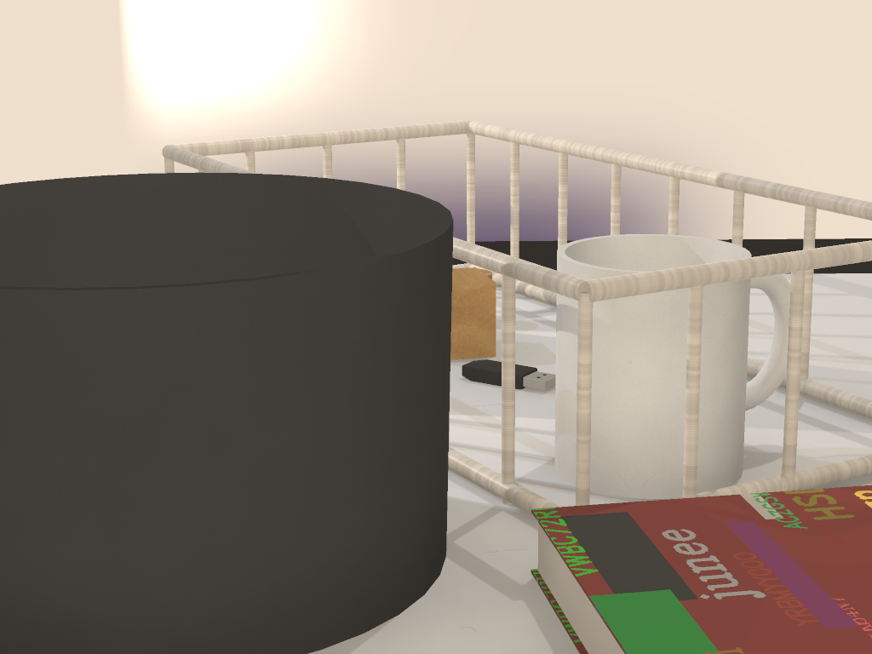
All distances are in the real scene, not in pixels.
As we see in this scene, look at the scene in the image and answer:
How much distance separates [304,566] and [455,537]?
10.6 centimetres

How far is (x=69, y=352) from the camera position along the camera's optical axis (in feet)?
1.458

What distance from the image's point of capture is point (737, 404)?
620mm

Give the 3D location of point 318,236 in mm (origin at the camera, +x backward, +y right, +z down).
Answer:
(-622, -44, -34)

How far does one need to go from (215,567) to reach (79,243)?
202 millimetres

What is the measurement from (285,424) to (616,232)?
40.9 cm

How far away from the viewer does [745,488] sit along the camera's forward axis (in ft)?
1.969

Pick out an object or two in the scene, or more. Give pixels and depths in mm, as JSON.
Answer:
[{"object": "mug", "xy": [657, 367], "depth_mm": 600}]

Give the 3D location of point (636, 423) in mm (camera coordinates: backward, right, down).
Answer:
(-607, 73, 35)

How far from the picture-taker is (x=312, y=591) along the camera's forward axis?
484mm

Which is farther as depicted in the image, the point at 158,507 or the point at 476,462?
the point at 476,462

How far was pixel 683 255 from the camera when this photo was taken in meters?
0.657

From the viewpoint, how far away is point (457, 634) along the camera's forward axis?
19.69 inches

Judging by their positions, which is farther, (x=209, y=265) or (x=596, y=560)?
(x=209, y=265)

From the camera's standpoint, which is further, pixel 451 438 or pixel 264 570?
pixel 451 438

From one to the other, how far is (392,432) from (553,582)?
0.250 feet

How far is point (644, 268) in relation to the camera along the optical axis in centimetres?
66.2

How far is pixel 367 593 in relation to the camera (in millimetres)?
499
